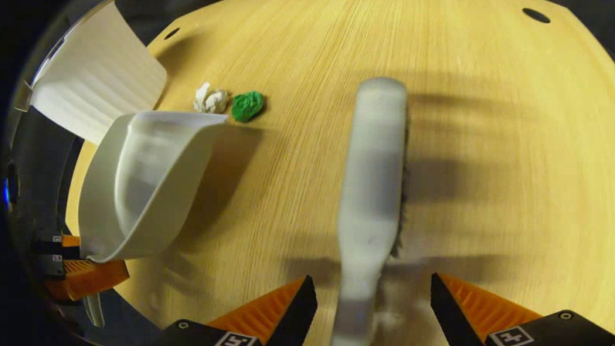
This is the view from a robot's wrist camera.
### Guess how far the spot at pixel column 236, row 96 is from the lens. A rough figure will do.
approx. 233 millimetres

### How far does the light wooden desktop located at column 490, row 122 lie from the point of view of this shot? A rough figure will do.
approx. 164 millimetres

